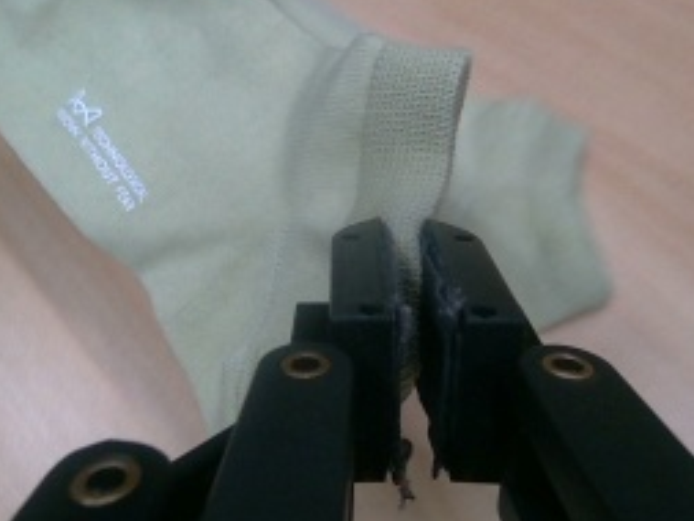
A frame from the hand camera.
1. Determine whether pixel x=618, y=20 is positioned farther from the camera than pixel x=308, y=371. (yes/no)
yes
2. Determine whether pixel x=179, y=404 is positioned farther from the camera than pixel x=684, y=34. (yes/no)
no
3. Determine whether pixel x=248, y=143 is positioned farther from the camera than pixel x=635, y=420. (yes/no)
yes
